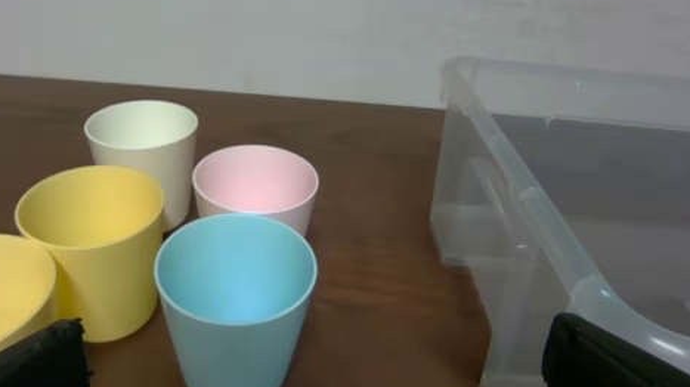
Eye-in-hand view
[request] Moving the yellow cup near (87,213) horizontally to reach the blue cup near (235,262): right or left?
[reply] Right.
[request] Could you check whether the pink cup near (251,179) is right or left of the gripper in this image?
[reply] Left.
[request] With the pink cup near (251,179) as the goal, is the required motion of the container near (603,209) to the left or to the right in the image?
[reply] Left.
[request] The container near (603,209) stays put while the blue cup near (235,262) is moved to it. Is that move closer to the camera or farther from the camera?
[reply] Farther.
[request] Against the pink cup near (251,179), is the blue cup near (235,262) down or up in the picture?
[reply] Down.
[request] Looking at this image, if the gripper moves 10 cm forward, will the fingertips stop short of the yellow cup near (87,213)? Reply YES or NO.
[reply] YES.
